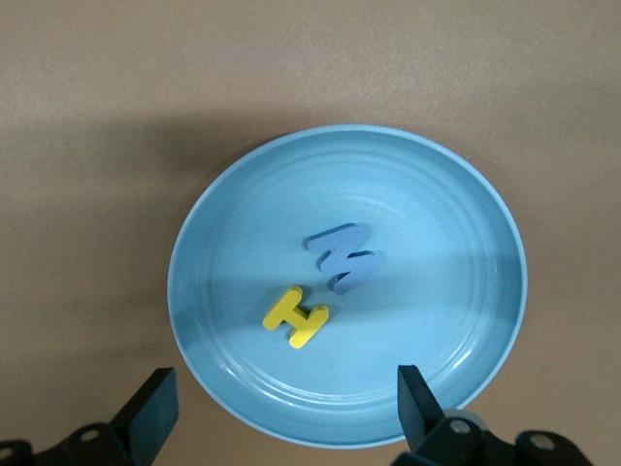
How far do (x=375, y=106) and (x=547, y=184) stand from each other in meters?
0.109

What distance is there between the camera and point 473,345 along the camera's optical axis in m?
0.229

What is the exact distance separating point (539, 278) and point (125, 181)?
0.825 ft

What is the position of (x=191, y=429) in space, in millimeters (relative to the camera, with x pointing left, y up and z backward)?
(85, -137, -262)

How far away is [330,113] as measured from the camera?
20.0cm

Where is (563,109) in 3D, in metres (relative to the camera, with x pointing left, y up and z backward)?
(-0.135, 0.067, -0.200)

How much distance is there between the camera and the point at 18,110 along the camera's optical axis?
0.198 meters

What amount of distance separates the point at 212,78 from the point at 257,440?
0.783 feet

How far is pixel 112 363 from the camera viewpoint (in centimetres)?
24.5

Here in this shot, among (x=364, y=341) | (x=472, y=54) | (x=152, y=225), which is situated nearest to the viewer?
(x=472, y=54)

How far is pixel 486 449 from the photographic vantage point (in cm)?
9.8

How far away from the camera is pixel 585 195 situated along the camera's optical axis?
214mm

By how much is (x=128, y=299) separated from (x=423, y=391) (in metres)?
0.185

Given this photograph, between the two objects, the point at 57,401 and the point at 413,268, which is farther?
the point at 57,401

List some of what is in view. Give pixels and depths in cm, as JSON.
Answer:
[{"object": "blue plate", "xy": [223, 233], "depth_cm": 21.0}]

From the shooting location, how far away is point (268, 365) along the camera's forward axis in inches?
9.42

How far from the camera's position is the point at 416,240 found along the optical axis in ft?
0.714

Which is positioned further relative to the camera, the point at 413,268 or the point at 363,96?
the point at 413,268
